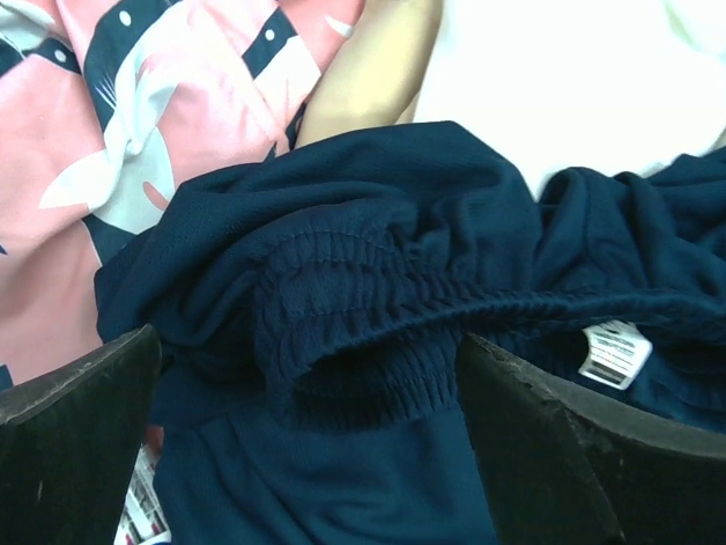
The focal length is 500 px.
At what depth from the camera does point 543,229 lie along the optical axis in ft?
0.666

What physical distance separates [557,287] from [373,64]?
126 millimetres

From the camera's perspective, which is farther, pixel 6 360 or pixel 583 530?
pixel 6 360

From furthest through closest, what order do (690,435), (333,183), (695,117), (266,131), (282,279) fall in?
(695,117) > (266,131) > (333,183) > (282,279) > (690,435)

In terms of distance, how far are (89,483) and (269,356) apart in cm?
6.0

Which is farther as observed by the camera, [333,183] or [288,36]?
[288,36]

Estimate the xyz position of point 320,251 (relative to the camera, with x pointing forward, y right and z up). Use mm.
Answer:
(152, -13, 6)

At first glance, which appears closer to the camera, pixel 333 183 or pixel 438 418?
pixel 333 183

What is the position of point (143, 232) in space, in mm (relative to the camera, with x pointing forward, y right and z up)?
(179, -82, 15)

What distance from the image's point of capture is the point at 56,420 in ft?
0.276

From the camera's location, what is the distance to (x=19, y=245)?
164mm

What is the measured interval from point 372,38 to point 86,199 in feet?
0.481

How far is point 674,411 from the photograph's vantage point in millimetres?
222

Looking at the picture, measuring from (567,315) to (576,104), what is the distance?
112 mm

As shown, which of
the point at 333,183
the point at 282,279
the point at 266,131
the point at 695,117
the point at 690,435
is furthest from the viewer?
the point at 695,117

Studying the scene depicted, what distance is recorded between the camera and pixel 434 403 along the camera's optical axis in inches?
7.21

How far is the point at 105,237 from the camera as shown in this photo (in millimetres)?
195

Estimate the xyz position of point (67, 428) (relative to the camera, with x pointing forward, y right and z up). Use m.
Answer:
(0.088, -0.056, -0.030)

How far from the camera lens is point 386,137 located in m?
0.191

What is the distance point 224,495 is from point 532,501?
0.492ft

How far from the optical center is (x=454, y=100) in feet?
0.702

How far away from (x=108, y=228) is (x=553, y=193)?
0.610 feet

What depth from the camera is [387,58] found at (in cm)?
23.0
